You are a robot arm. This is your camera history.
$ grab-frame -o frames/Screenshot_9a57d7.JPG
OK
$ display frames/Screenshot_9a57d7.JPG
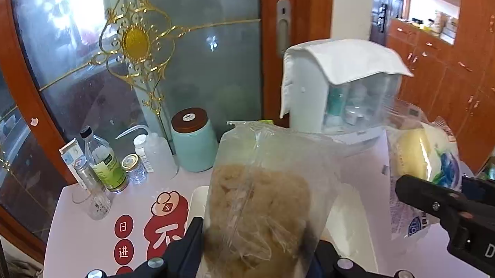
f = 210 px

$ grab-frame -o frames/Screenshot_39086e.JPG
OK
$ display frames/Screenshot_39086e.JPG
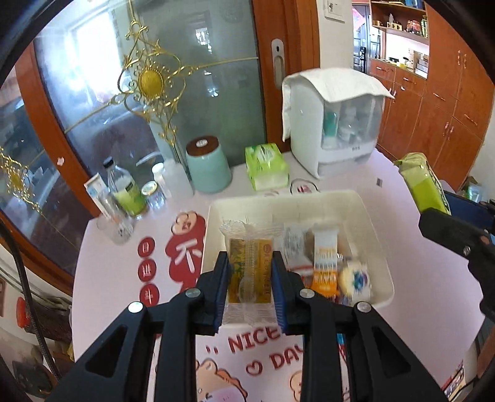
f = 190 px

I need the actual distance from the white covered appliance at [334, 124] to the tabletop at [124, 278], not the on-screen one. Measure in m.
0.654
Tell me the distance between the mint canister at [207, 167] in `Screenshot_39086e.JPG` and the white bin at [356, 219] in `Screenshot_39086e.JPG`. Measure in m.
0.376
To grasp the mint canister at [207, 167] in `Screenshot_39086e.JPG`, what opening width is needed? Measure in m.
0.103
